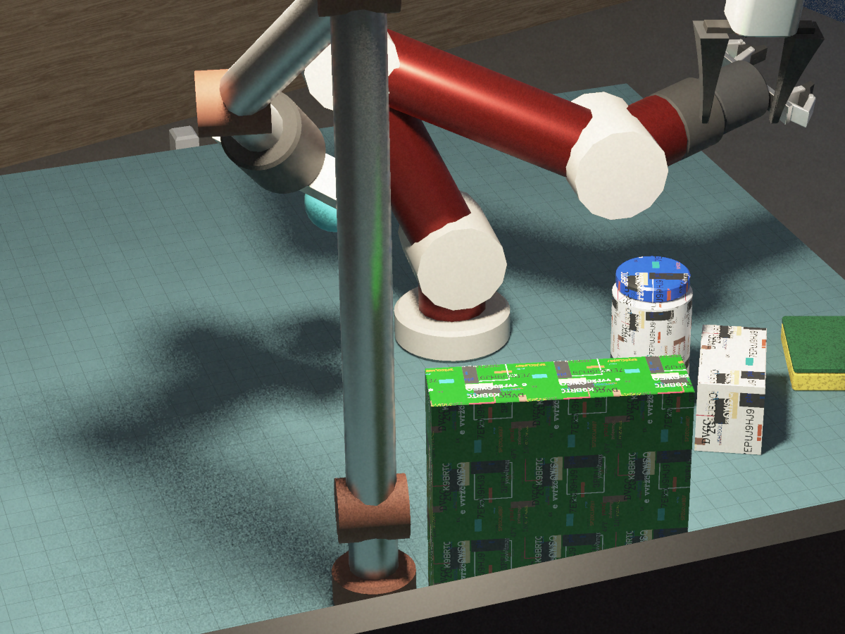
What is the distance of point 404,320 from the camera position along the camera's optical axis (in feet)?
7.350

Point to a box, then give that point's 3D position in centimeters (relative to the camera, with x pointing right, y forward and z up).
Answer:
[731,389], at (28.2, 204.2, -6.6)

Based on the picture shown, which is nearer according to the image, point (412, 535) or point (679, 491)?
point (679, 491)

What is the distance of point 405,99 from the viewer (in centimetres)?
208.9

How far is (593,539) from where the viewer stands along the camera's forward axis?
171.3cm

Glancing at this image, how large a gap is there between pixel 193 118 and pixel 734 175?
1.237m

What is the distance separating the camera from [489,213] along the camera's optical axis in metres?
2.532

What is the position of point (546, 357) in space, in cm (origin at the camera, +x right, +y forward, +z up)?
(12.4, 223.9, -4.0)

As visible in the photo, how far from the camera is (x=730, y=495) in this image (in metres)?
2.011

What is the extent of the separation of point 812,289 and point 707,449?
1.156 feet

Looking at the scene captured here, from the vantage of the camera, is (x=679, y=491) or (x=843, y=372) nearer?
(x=679, y=491)

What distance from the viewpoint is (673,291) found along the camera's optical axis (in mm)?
2059

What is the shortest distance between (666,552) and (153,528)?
44.63 inches

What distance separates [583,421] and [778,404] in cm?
53.6

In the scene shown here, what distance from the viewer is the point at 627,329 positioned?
6.827 ft

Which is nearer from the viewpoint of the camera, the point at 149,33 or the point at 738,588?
the point at 738,588

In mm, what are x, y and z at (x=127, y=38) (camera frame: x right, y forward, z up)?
(-648, 4923, 612)

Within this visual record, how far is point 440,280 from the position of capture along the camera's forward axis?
2192 millimetres
